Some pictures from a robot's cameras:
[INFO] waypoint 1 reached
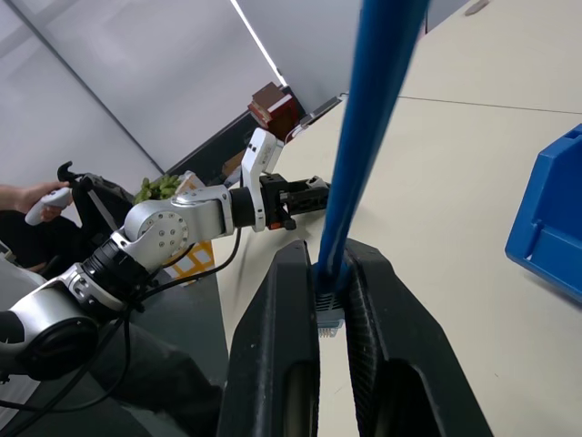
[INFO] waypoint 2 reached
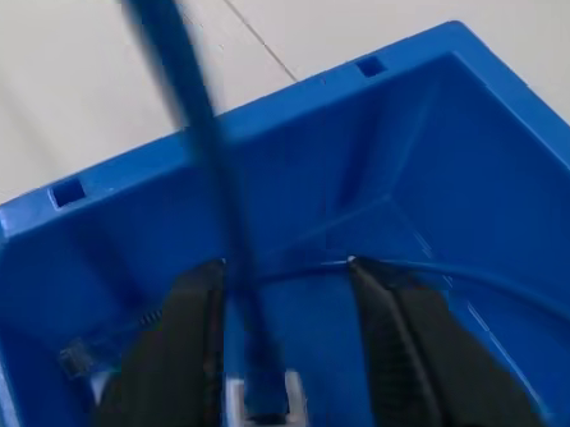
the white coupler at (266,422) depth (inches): 4.2
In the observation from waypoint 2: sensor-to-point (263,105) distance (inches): 5.1
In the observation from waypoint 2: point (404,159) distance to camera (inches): 7.2
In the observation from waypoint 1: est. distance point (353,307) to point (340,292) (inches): 0.3
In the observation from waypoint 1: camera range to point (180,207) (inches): 14.7
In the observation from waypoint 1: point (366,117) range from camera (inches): 2.1
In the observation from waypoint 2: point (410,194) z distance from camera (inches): 7.6
